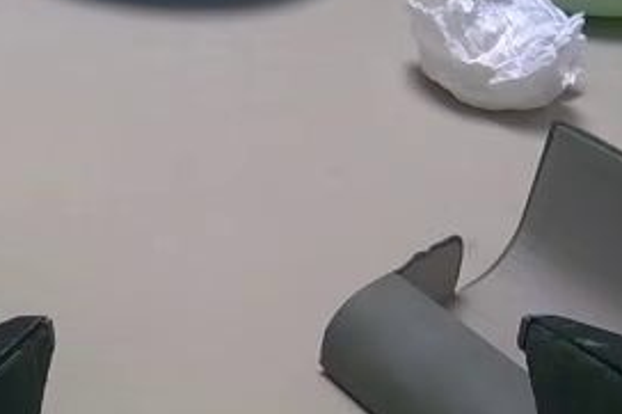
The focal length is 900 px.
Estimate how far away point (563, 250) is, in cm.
26.8
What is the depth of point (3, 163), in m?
0.293
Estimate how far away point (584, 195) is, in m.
0.256
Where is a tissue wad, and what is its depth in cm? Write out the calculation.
Location: (504, 49)
Endpoints: (424, 67), (581, 25)
Apparent size = √((581 − 424)² + (67 − 25)²) = 163 px
Real size ≈ 5.9 cm
Distance from the camera = focal length × real size ÷ apparent size = 900 × 5.9 ÷ 163 = 32.6 cm
